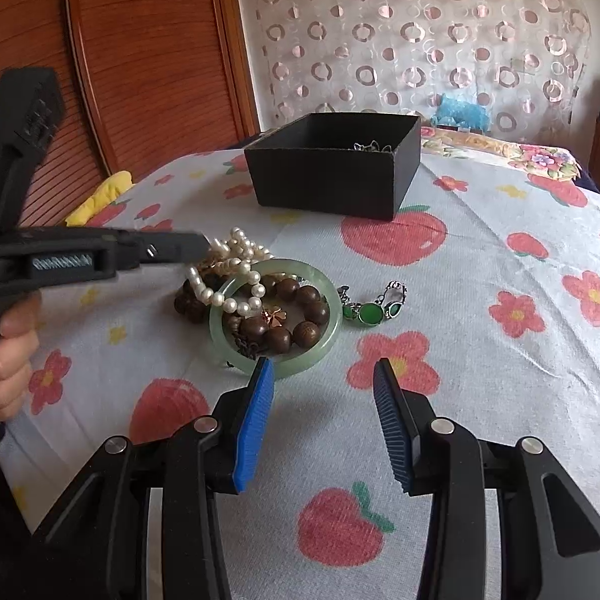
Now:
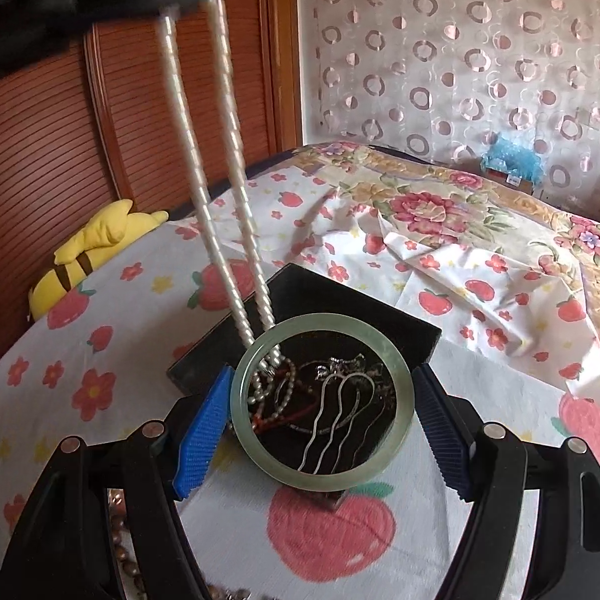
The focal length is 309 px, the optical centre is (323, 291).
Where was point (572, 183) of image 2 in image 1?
[519, 126]
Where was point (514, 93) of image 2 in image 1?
[451, 55]
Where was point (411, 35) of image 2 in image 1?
[349, 21]
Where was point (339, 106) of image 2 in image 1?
[292, 96]
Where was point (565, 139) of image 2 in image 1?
[504, 88]
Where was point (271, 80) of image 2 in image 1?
[231, 74]
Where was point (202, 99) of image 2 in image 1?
[175, 93]
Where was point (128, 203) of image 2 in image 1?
[129, 174]
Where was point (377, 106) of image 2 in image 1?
[327, 90]
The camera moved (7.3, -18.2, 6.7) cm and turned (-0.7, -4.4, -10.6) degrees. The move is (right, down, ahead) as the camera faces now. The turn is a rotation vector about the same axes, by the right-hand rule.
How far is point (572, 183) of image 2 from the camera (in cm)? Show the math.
Same point in image 1: (519, 126)
Lens distortion: too large to triangulate
Depth by eye ≈ 128.8 cm
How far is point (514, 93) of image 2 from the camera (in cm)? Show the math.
Same point in image 1: (451, 55)
Lens distortion: too large to triangulate
Depth by eye ≈ 122.8 cm
